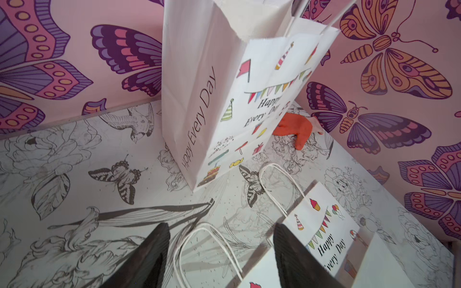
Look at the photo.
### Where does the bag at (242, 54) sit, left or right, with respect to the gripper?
right

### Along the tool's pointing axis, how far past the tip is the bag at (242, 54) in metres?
around 0.073 m

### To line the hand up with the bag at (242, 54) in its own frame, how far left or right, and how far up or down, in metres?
right 0.014 m; up 0.087 m

